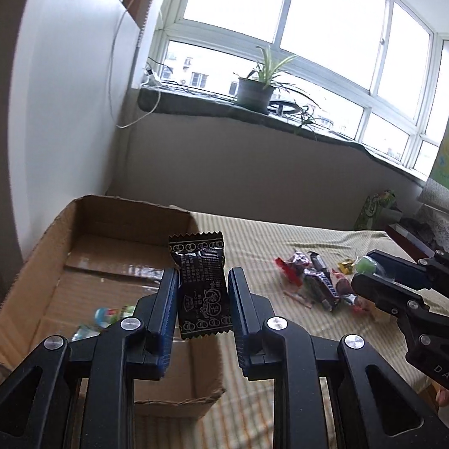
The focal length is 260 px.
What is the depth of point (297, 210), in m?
1.01
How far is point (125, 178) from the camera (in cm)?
86.8
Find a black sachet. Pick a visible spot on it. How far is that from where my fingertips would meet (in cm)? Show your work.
Where the fingertips would meet: pixel (203, 276), depth ≈ 13.1 cm
Black sachet: pixel (202, 286), depth ≈ 11.9 cm
Forward = object depth - fingertip depth = 11.9 - 13.1 = -1.2 cm
Right of the fingertips ≈ 0.0 cm
Down from the fingertips ≈ 0.2 cm
Distance = √(forward² + right² + down²) = √((-1.2)² + 0.0² + 0.2²) = 1.2 cm
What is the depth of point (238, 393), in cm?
19.0
